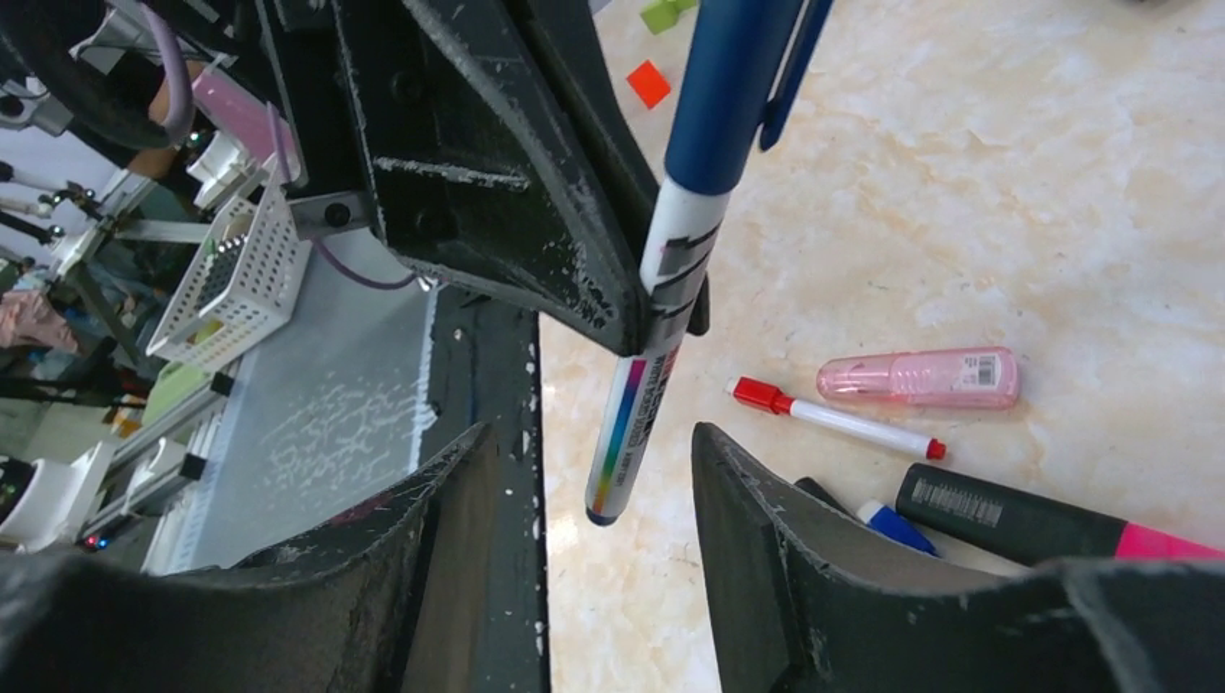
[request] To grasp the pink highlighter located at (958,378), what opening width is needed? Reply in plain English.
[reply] Side to side, the width of the pink highlighter located at (958,378) is about 0.024 metres.
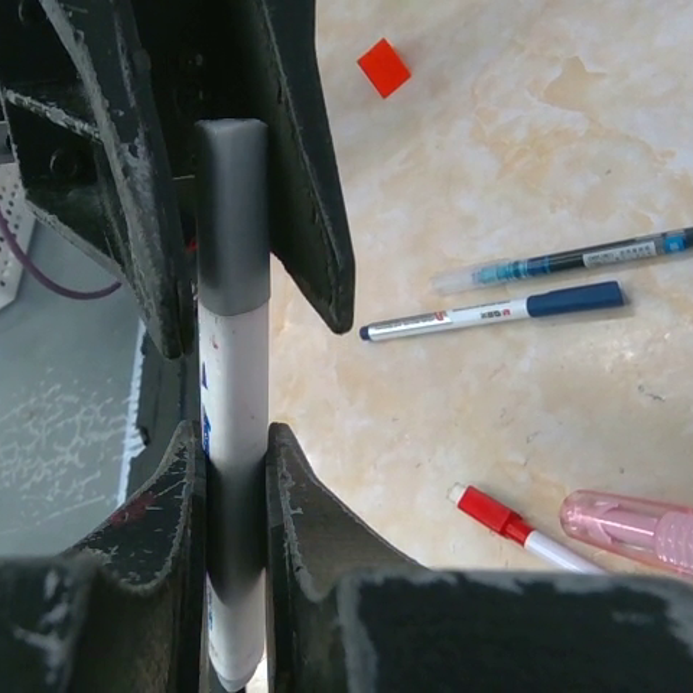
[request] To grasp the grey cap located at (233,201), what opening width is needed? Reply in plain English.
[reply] Side to side, the width of the grey cap located at (233,201) is about 0.011 metres.
